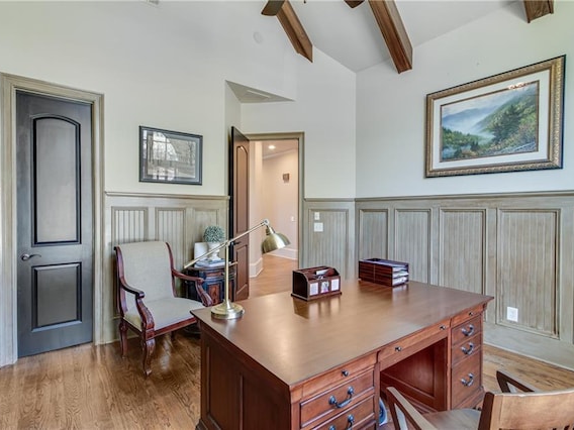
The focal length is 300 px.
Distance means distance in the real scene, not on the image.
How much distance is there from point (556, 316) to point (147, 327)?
11.0ft

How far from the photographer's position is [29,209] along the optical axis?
2.51 meters

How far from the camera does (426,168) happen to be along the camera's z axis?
348 cm

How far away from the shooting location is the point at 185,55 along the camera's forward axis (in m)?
3.28

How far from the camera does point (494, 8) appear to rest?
9.65 ft

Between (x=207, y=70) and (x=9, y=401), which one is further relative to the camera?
(x=207, y=70)

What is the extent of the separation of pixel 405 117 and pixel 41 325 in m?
4.35

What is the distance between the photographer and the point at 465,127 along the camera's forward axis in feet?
10.4

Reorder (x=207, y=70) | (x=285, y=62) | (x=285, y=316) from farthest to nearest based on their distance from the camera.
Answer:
1. (x=285, y=62)
2. (x=207, y=70)
3. (x=285, y=316)

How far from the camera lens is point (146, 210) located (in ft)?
10.0

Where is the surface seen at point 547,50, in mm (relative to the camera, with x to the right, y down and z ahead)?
(2220, -1405, 2665)

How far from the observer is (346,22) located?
11.9ft

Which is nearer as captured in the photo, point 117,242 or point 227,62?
point 117,242

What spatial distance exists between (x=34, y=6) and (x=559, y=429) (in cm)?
404

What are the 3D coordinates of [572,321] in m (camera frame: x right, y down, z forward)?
(2.33, 0.87, 2.56)

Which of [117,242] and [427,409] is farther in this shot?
[117,242]

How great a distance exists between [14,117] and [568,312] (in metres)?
4.86

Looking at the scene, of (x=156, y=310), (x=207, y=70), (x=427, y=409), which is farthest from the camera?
(x=207, y=70)

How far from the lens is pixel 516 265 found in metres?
2.86

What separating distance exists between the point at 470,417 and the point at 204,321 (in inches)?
48.0

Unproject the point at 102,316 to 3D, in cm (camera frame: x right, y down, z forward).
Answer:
(-177, 98, 282)

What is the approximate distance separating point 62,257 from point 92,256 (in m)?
0.24

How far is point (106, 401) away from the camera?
1.97m
